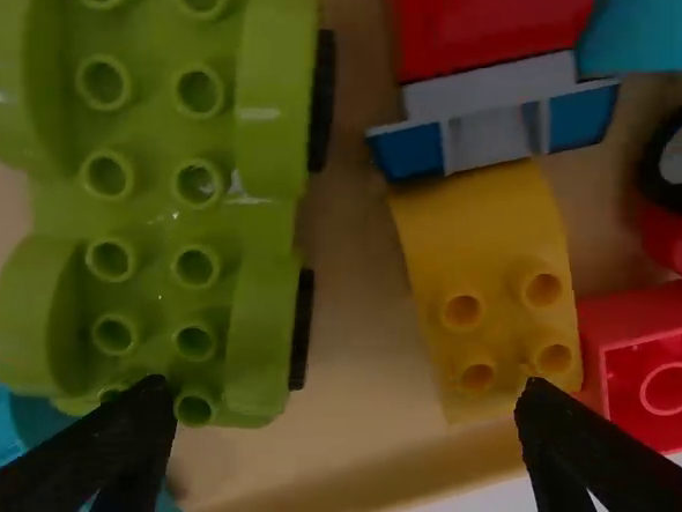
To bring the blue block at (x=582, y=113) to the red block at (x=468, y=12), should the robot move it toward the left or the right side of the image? left
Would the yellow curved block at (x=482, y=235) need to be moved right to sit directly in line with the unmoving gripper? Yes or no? No.
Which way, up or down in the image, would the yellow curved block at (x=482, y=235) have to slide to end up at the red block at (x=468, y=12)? up
